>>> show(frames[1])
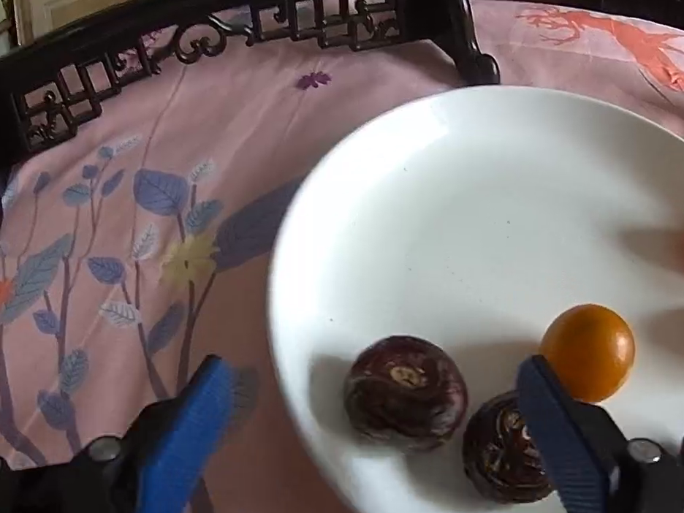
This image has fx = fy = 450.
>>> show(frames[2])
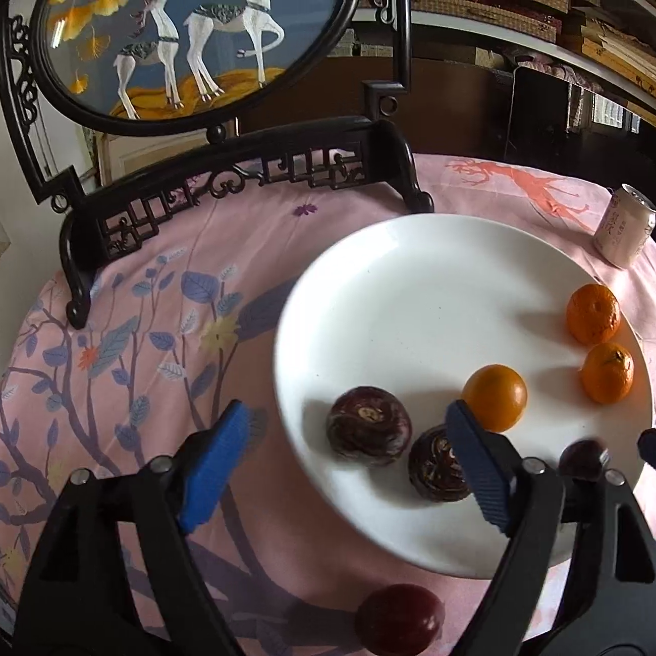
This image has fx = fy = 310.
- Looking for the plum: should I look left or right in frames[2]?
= right
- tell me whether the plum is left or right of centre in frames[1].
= right
